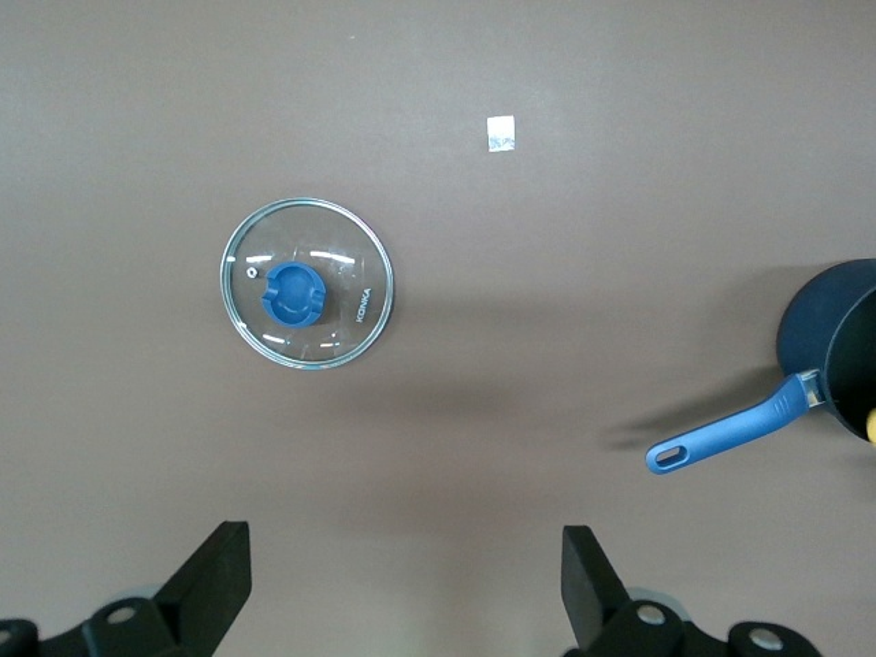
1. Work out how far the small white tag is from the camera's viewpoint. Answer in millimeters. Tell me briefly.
Somewhere near 494 mm.
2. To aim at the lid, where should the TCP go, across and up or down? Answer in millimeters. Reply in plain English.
115 mm to the left and 62 mm up to line up with the lid.
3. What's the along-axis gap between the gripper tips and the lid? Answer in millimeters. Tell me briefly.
338 mm ahead.
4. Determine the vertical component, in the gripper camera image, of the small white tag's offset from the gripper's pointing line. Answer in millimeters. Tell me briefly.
220 mm up in the wrist view.
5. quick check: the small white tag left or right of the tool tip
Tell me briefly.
My answer: right.
